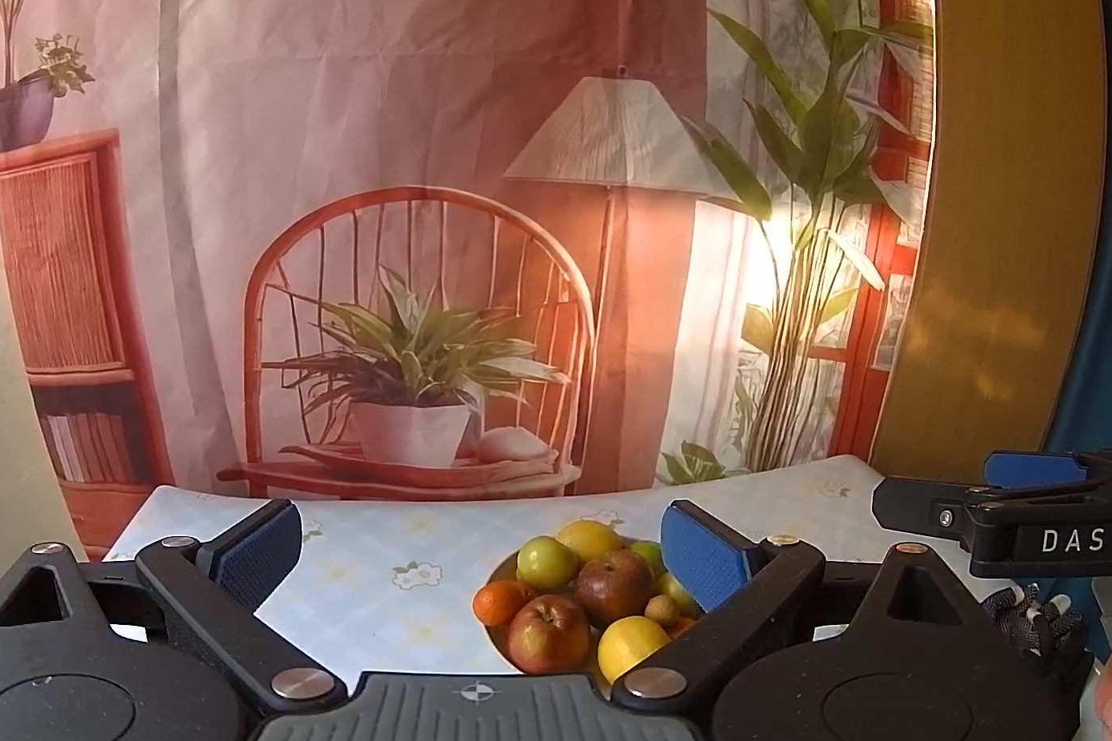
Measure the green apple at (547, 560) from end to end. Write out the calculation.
True size ≈ 4.1 cm
Endpoints: (532, 586), (560, 542)
Size in the image = √((560 - 532)² + (586 - 542)²) = 52 px
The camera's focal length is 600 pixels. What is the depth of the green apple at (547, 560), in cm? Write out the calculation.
Depth = focal length · true size / size in the image = 600 · 4.1 / 52 = 47.3 cm
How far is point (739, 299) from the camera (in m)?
0.69
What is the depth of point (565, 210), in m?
0.62
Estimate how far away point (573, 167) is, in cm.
60.8
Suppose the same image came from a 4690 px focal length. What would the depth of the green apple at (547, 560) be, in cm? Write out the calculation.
Depth = focal length · true size / size in the image = 4690 · 4.1 / 52 = 369.8 cm
